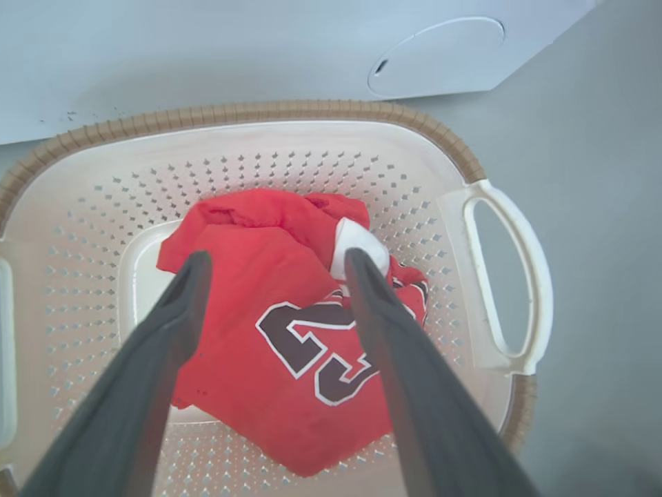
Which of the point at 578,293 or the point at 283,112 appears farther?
the point at 578,293

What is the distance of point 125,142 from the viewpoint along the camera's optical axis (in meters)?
0.194

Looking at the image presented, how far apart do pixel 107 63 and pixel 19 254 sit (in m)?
0.149

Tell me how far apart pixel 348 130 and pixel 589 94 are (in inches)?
15.71

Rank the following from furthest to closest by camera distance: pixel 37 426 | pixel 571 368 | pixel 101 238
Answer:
pixel 571 368, pixel 101 238, pixel 37 426

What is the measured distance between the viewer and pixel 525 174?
419mm

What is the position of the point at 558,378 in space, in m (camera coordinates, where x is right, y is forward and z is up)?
(0.243, 0.396, -0.140)

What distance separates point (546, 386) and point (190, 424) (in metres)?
0.366

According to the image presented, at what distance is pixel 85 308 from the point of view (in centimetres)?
22.0

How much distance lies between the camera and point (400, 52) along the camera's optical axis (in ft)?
0.920

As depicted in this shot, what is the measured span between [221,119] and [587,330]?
44.2 cm

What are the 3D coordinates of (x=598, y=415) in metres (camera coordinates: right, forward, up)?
(0.291, 0.402, -0.182)

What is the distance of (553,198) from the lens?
0.422 meters

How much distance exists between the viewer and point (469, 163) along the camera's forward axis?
243mm

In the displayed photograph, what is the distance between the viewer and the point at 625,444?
405 millimetres

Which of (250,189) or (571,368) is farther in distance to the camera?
(571,368)

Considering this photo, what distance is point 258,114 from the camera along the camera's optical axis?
0.211 m

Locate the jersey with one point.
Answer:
(323, 359)
